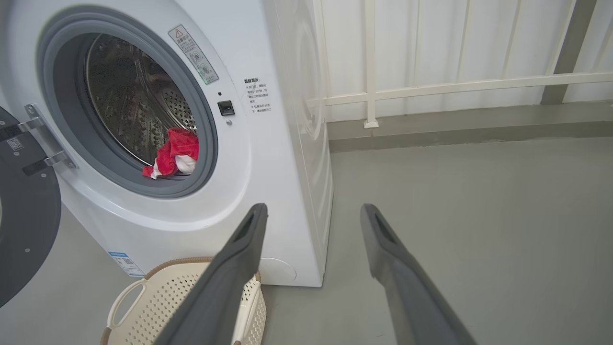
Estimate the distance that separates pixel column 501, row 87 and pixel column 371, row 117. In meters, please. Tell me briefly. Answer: Approximately 0.618 m.
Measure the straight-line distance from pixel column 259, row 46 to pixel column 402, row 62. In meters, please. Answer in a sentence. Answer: I get 1.085 m.
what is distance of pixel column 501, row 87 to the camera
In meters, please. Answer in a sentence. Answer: I'd estimate 1.083 m.
